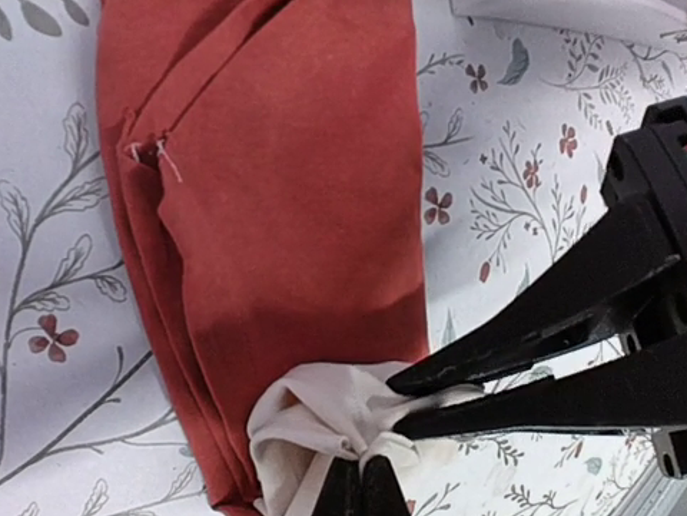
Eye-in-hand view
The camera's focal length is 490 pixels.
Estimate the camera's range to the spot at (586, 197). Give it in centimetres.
approx. 22.4 centimetres
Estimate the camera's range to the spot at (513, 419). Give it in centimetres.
approx. 10.0 centimetres
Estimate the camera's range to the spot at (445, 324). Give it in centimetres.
approx. 17.6 centimetres
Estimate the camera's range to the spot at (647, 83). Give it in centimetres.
approx. 26.5 centimetres
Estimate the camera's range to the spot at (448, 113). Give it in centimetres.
approx. 16.8 centimetres
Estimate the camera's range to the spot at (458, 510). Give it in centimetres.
approx. 19.4 centimetres
